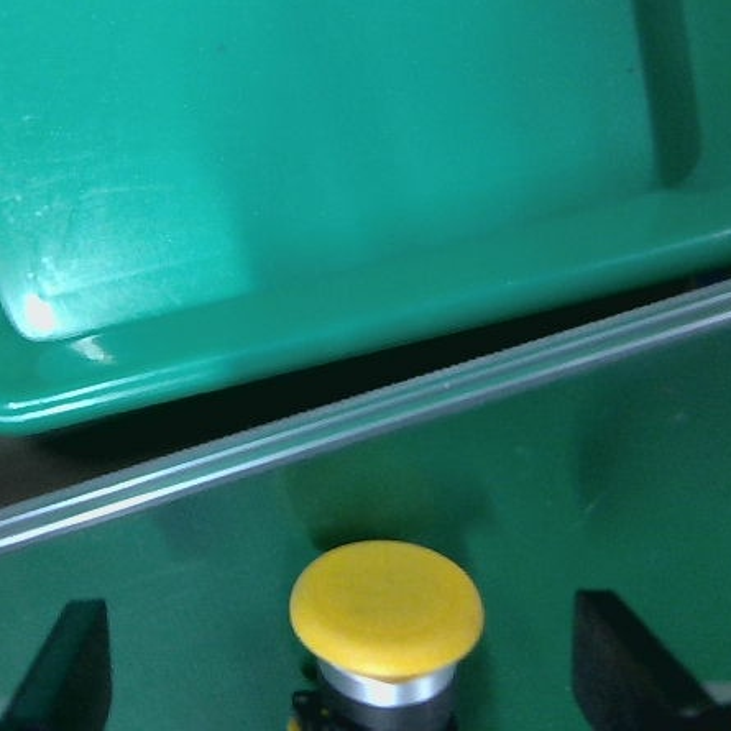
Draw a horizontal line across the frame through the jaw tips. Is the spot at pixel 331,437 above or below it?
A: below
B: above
B: above
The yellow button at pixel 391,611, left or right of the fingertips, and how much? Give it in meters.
0.012m right
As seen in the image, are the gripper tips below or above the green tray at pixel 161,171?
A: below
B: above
A: below
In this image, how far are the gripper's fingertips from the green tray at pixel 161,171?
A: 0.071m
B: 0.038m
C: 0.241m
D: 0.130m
D: 0.130m
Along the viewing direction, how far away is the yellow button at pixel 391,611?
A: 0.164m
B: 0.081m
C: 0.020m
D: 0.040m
A: 0.164m
